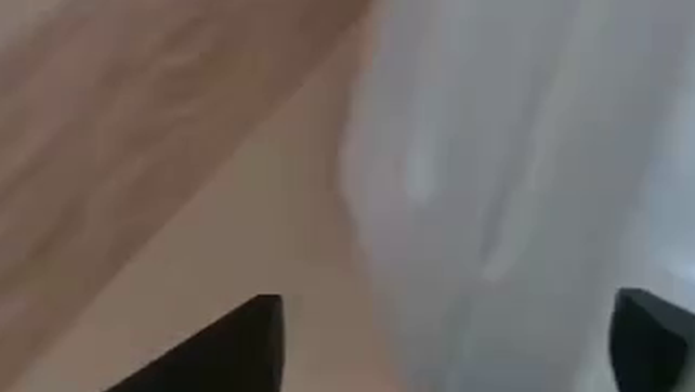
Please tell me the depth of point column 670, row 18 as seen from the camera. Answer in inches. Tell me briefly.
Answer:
In this image, the depth of point column 670, row 18 is roughly 7.4 inches.
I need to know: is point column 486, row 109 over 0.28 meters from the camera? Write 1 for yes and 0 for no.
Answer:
0
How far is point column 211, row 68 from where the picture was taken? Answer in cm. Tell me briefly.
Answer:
From the viewpoint of this photo, point column 211, row 68 is 16.5 centimeters away.
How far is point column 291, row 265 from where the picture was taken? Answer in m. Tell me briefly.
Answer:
The z-distance from the camera to point column 291, row 265 is 0.168 meters.
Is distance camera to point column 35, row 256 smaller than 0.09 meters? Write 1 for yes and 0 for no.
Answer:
0
